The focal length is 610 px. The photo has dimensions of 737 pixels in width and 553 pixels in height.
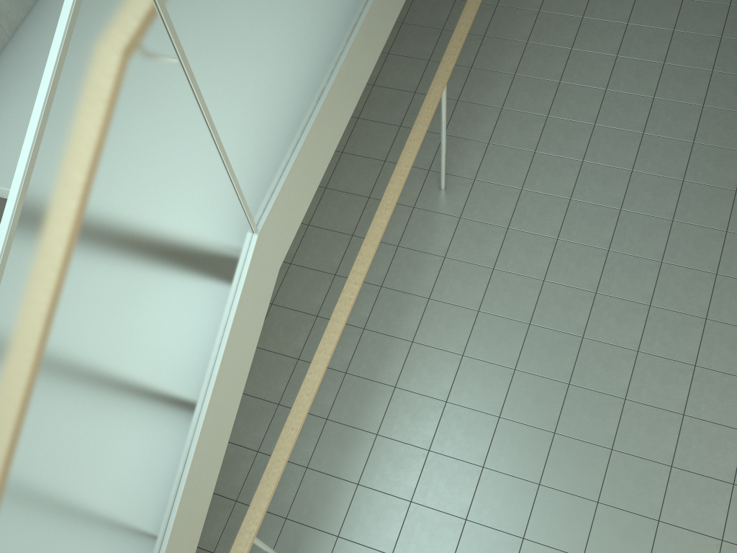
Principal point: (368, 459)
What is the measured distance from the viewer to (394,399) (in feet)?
12.0

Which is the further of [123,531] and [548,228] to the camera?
[548,228]

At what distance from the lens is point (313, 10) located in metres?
2.07

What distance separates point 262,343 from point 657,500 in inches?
98.9

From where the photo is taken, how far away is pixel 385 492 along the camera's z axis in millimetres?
3494

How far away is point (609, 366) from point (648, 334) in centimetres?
32

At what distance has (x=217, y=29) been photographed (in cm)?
163

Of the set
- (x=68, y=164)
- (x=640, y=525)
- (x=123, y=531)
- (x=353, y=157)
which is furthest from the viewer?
(x=353, y=157)

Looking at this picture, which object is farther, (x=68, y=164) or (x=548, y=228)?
(x=548, y=228)

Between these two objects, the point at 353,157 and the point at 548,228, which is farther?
the point at 353,157

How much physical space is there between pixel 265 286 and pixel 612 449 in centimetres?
217

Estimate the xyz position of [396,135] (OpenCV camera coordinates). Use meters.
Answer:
(0.20, -2.30, 4.33)

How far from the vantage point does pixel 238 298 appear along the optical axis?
2.14 m

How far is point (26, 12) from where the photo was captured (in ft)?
9.00

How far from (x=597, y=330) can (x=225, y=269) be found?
2480mm

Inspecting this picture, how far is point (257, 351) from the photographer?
3885 mm

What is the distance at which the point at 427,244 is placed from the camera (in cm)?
400

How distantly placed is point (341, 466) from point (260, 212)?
67.5 inches

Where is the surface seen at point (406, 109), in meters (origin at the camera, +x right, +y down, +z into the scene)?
(0.27, -2.52, 4.40)

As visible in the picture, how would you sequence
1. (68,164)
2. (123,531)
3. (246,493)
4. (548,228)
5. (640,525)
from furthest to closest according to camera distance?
(548,228), (246,493), (640,525), (123,531), (68,164)

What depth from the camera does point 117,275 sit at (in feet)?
5.08

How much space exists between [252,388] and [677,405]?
2.50 meters

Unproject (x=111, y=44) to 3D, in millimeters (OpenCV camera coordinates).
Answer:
(-553, -892, 1314)
